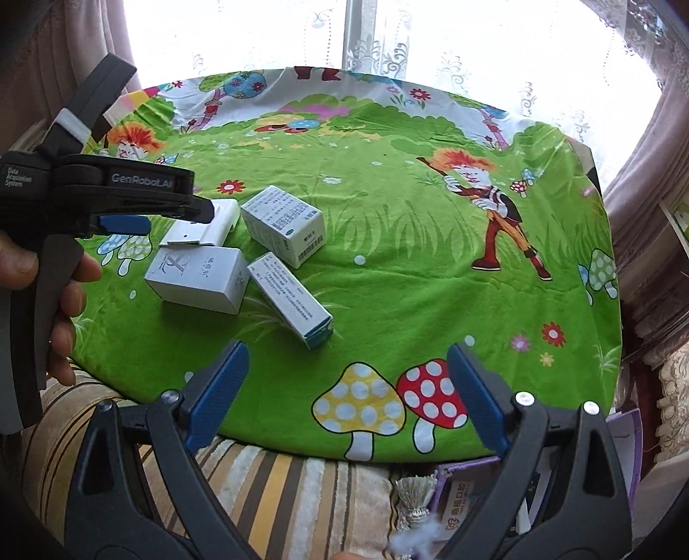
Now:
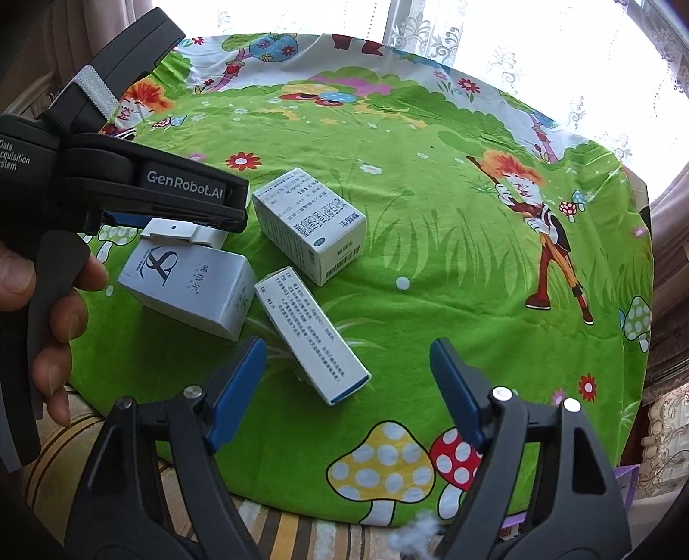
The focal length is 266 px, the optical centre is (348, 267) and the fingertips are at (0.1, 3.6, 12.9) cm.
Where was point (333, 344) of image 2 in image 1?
[304, 297]
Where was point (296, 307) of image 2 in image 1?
[277, 276]
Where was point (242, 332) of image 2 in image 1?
[241, 306]
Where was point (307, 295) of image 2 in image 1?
[284, 268]
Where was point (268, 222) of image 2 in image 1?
[255, 228]
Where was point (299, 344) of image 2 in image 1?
[281, 301]
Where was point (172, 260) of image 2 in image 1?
[186, 258]
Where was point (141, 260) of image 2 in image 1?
[162, 262]
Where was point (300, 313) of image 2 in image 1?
[279, 279]
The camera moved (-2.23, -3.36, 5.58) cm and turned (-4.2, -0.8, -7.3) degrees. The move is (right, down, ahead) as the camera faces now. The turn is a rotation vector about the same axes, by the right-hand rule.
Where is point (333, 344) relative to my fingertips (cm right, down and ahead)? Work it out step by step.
In image 1: (304, 297)
Lens distortion: small
Without the rotation = (304, 297) rotated by (4.2, 0.8, 7.3) degrees = (306, 272)
Shift in y = 272 − 344 = -72 px
Pixels from centre = 272 − 267 = 5 px
Depth = (focal length × move down − pixels from centre × move ahead) ÷ shift = (266 × (-3.36) − 5 × 5.58) ÷ (-72) = (-893.76 − 27.9) ÷ (-72) = -921.66 ÷ (-72) = 12.8 cm
Right of the camera = (x − centre x) × depth ÷ focal length = (333 − 348) × 12.8 ÷ 266 = -0.7 cm
Down from the camera = (y − centre y) × depth ÷ focal length = (344 − 267) × 12.8 ÷ 266 = 3.7 cm
From the fingertips = (right, down, depth) − fingertips = (-0.7, 3.7, 12.8) − (0.1, 3.6, 12.9) = (-0.8, 0.1, -0.1) cm
Would the fingertips close on that exact spot? yes
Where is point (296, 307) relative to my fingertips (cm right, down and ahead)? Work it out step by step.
In image 1: (277, 276)
Lens distortion: small
Without the rotation = (277, 276) rotated by (4.2, 0.8, 7.3) degrees = (282, 248)
Shift in y = 248 − 307 = -59 px
Pixels from centre = 248 − 267 = -19 px
Depth = (focal length × move down − pixels from centre × move ahead) ÷ shift = (266 × (-3.36) − (-19) × 5.58) ÷ (-59) = (-893.76 − (-106.02)) ÷ (-59) = -787.74 ÷ (-59) = 13.4 cm
Right of the camera = (x − centre x) × depth ÷ focal length = (296 − 348) × 13.4 ÷ 266 = -2.6 cm
Down from the camera = (y − centre y) × depth ÷ focal length = (307 − 267) × 13.4 ÷ 266 = 2.0 cm
From the fingertips = (right, down, depth) − fingertips = (-2.6, 2.0, 13.4) − (0.1, 3.6, 12.9) = (-2.7, -1.6, 0.5) cm
Would the fingertips close on that exact spot? maybe
